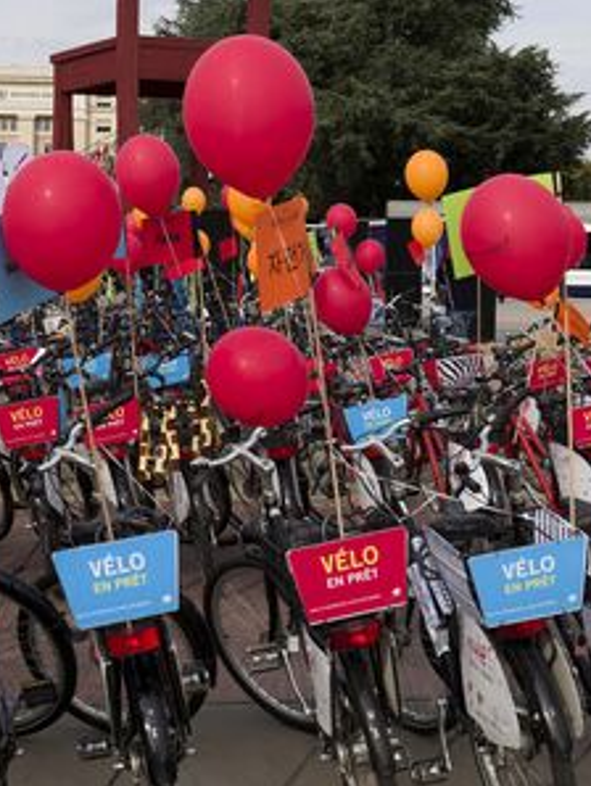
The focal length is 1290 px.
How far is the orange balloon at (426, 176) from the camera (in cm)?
910.9
